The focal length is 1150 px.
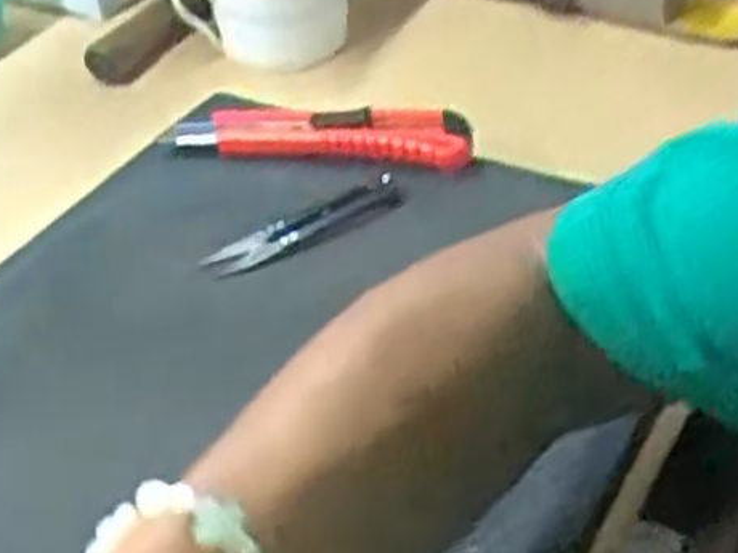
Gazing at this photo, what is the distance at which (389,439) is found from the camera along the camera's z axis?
0.268 metres

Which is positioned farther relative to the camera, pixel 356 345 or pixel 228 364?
pixel 228 364

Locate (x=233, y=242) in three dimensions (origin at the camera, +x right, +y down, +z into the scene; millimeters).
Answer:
(-63, -16, 531)

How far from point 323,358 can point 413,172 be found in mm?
278

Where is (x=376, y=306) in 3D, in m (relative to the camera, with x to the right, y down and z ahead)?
(0.002, 0.008, 0.300)

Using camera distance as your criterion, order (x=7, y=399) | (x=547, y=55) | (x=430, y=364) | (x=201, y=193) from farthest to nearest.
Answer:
(x=547, y=55) > (x=201, y=193) > (x=7, y=399) > (x=430, y=364)

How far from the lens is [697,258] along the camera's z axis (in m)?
0.294

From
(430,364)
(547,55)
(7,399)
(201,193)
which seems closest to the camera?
(430,364)

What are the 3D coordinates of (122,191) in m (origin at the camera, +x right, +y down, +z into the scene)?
(-0.121, -0.042, 0.564)

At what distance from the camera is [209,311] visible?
0.520 metres

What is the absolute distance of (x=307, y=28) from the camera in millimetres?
700

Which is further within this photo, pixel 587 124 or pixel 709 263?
pixel 587 124

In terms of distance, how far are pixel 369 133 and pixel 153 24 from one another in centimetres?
22.4

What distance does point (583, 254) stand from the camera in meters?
0.309

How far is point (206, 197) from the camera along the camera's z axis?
0.557 meters

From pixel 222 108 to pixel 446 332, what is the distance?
13.35 inches

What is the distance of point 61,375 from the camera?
50.2cm

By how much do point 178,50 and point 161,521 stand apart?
54.8 cm

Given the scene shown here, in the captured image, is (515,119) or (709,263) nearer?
(709,263)

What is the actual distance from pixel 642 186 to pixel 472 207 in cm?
23.9

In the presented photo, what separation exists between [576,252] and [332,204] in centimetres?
24.8

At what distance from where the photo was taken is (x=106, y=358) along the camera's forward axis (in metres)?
0.512

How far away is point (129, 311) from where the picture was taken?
1.695ft
